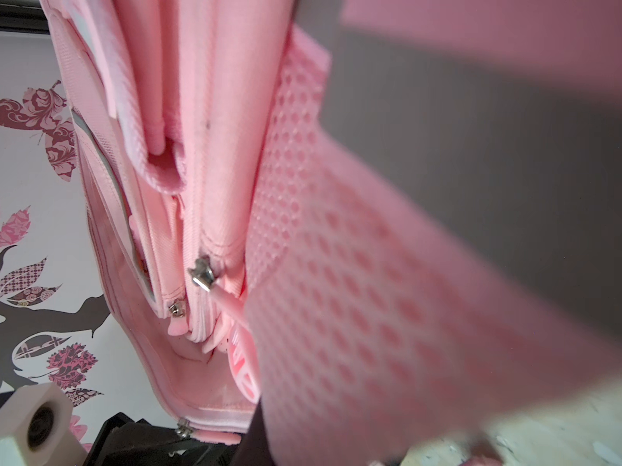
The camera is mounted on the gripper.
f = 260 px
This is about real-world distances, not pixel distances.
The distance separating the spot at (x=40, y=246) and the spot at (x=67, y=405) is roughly 506 millimeters.
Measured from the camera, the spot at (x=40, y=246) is 482 millimeters away.
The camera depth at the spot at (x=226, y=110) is 61 millimeters.
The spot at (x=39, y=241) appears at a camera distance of 482 millimeters.
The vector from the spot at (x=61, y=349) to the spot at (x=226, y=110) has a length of 710 millimeters.
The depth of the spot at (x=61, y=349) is 508 millimeters.
